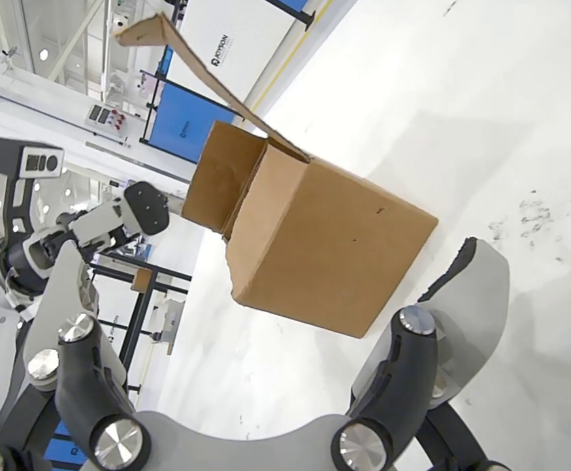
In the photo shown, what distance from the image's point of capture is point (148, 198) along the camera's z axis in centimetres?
34.7

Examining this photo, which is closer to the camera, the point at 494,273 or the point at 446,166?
the point at 494,273

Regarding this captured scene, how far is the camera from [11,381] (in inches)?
13.17

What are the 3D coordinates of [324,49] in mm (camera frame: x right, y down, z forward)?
(45, -230, 402)

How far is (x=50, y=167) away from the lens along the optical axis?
1.024 feet

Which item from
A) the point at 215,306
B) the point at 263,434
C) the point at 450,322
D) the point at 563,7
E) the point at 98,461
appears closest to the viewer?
the point at 98,461

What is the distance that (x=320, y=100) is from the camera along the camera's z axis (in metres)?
0.36

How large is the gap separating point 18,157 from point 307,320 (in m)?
0.30

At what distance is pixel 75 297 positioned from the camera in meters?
0.09

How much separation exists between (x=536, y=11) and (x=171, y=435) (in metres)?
0.22

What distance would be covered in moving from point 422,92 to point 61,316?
22.8cm

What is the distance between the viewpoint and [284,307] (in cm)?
16.9

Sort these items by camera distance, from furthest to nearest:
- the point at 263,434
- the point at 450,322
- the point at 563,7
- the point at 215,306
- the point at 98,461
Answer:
1. the point at 215,306
2. the point at 263,434
3. the point at 563,7
4. the point at 450,322
5. the point at 98,461

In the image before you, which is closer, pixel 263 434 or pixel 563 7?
pixel 563 7

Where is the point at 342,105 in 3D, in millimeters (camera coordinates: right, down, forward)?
(50, -121, 309)

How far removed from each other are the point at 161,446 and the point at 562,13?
21.8cm

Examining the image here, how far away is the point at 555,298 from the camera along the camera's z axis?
0.383ft

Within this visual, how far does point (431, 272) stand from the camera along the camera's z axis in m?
0.17

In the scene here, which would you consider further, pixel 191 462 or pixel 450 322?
pixel 450 322

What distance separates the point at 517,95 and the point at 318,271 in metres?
0.12

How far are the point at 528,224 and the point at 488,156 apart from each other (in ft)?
0.14

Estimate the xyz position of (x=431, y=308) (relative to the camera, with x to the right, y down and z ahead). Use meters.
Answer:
(0.034, 0.018, 0.081)

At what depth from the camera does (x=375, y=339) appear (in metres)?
0.18
